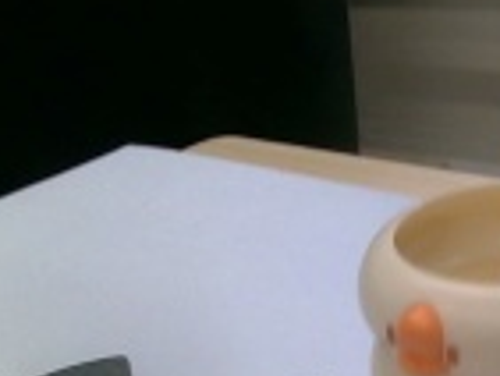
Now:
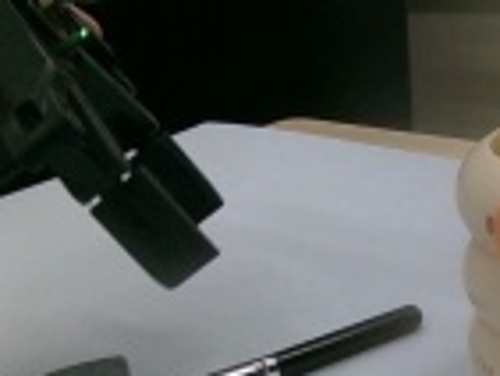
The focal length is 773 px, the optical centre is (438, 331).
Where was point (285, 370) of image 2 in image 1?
out of view
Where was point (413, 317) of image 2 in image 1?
out of view
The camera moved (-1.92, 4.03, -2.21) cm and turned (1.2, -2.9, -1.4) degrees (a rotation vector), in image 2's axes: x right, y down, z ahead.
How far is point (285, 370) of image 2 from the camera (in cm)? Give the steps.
In image 1: out of view, so can't triangulate
Depth by eye: about 33.2 cm
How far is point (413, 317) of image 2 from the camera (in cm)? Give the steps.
In image 1: out of view, so can't triangulate
Depth by eye: about 35.8 cm
